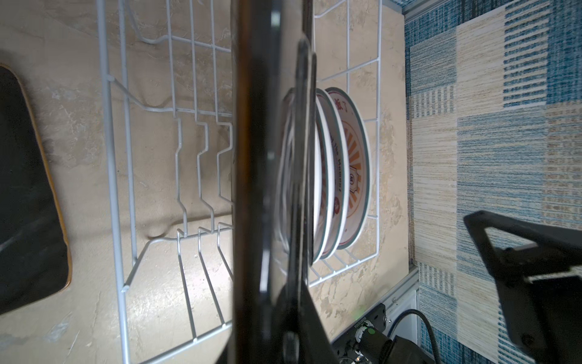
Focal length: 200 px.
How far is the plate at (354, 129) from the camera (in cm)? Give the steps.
Physical size ≈ 14.1 cm
Edges: (346, 93), (356, 239)
Size in the image = √((356 - 346)² + (239 - 93)²) = 146 px
Distance from the camera = focal length · physical size / size in the image = 200 · 14.1 / 146 = 19.3 cm
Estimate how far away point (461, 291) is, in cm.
57.9
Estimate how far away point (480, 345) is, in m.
0.563
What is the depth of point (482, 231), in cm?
15.7
